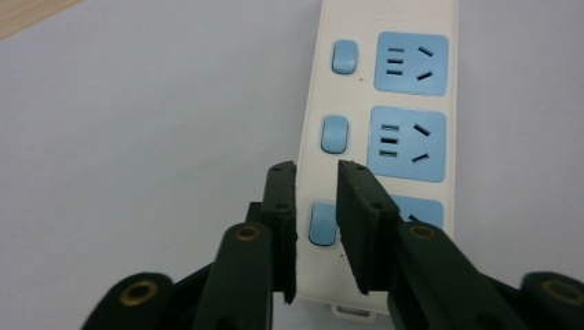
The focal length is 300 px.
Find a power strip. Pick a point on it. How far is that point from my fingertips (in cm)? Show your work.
Where the fingertips would meet: pixel (319, 182), depth ≈ 11.2 cm
Power strip: pixel (380, 120), depth ≈ 14.1 cm
Forward = object depth - fingertip depth = 14.1 - 11.2 = 2.9 cm
Right of the fingertips ≈ 3.2 cm
Down from the fingertips ≈ -2.8 cm
Distance = √(forward² + right² + down²) = √(2.9² + 3.2² + (-2.8)²) = 5.1 cm
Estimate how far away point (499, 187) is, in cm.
15.6
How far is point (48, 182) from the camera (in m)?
0.183
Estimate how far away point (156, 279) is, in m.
0.061
